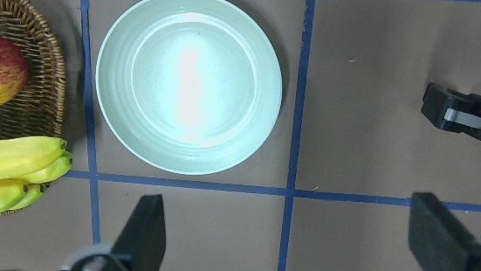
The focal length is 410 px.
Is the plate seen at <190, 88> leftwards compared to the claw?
Yep

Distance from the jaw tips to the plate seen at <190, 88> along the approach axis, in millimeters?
About 290 millimeters

